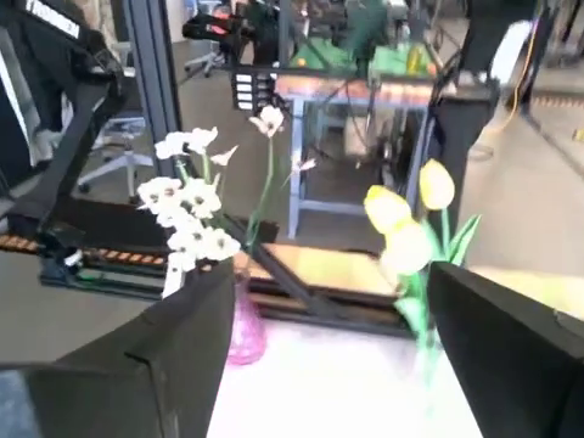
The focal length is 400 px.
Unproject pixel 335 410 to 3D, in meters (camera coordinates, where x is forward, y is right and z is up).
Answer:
(0.509, 0.055, -0.246)

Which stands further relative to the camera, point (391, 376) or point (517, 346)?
point (391, 376)

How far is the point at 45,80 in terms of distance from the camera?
194.3 centimetres

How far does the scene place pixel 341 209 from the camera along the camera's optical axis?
209.9 centimetres

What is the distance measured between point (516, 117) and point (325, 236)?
8.522 feet

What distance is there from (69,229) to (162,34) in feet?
1.286

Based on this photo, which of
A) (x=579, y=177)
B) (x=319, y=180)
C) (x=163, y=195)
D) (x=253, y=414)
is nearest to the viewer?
(x=163, y=195)

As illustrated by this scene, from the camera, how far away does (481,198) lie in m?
2.489

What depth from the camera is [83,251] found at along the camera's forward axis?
2.264 feet

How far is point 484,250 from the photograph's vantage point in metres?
2.085

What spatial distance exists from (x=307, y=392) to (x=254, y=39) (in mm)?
1716

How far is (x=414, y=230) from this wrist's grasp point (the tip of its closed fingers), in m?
0.211

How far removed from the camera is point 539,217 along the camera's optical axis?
233.3cm

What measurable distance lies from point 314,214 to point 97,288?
63.12 inches

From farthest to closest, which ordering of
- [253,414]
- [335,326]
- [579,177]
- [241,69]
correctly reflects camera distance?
[579,177], [241,69], [335,326], [253,414]

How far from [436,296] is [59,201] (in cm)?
66.1

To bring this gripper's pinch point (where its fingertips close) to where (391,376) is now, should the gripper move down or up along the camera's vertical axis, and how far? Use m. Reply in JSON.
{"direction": "down", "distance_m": 0.202}

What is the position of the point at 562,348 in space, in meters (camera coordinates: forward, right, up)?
(0.062, 0.042, -0.020)

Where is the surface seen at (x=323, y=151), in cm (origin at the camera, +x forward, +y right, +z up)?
(262.5, 20.5, 44.8)

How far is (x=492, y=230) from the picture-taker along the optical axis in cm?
222.6

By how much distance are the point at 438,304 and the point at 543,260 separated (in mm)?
2306

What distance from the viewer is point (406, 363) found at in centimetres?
56.9

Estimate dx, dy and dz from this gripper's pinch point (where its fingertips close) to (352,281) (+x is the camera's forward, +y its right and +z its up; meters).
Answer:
(0.588, 0.096, -0.092)

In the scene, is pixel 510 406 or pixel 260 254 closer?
pixel 510 406

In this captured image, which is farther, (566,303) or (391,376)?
(566,303)

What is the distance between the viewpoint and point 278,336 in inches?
23.83

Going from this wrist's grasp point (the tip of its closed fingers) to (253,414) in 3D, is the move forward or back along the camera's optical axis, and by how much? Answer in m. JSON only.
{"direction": "forward", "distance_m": 0.396}
